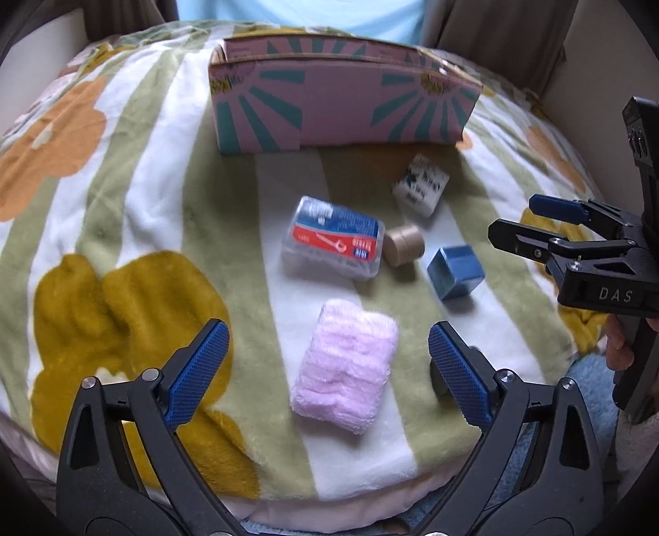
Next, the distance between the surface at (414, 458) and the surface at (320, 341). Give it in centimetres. 11cm.
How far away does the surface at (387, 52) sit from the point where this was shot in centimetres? 31cm.
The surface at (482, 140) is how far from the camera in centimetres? 34cm.
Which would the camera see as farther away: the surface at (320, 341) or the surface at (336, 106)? The surface at (336, 106).
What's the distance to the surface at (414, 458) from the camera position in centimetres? 13cm.
